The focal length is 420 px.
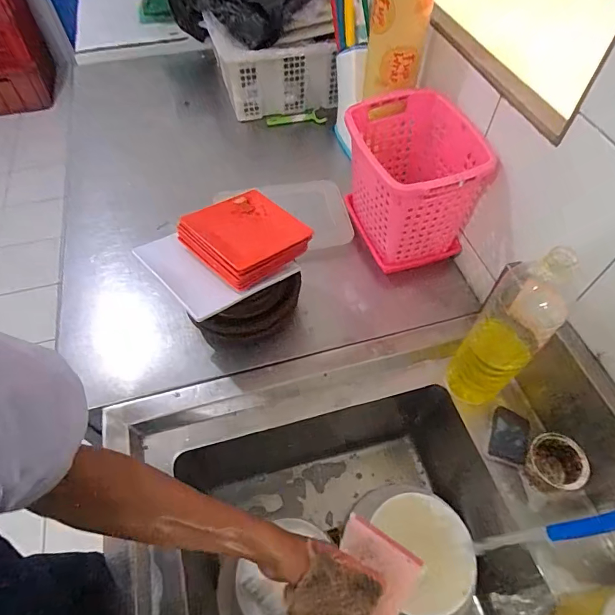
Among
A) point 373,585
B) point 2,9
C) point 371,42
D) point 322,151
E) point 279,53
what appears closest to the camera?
point 373,585

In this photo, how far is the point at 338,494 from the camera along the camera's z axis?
0.84 m

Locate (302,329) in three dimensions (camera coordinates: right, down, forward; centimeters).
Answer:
(-0.9, 4.0, 74.6)

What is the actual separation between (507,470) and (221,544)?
431mm

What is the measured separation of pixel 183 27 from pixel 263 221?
40.87 inches

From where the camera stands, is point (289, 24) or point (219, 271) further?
point (289, 24)

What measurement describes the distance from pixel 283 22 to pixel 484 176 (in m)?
0.68

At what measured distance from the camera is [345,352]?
2.343 ft

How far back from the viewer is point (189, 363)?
705 mm

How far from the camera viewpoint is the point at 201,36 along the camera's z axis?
1.27m

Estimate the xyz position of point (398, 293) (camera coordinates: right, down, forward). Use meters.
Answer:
(0.180, -0.027, 0.822)

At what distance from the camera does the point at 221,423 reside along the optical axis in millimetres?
660

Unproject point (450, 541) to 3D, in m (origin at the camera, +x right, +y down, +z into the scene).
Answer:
(0.230, 0.375, 0.663)

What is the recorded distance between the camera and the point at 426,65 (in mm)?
779

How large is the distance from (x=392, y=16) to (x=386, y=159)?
24.4 cm

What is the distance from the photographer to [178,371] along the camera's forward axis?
2.292 feet

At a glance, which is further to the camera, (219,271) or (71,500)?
(219,271)

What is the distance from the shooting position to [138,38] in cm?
128.8

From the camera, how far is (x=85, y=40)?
7.020 feet

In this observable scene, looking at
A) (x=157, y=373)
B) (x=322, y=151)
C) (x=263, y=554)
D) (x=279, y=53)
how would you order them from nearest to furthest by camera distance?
1. (x=263, y=554)
2. (x=157, y=373)
3. (x=279, y=53)
4. (x=322, y=151)

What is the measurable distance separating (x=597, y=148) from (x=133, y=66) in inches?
51.74

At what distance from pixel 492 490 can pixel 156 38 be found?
4.907 ft

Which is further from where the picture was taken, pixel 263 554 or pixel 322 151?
pixel 322 151
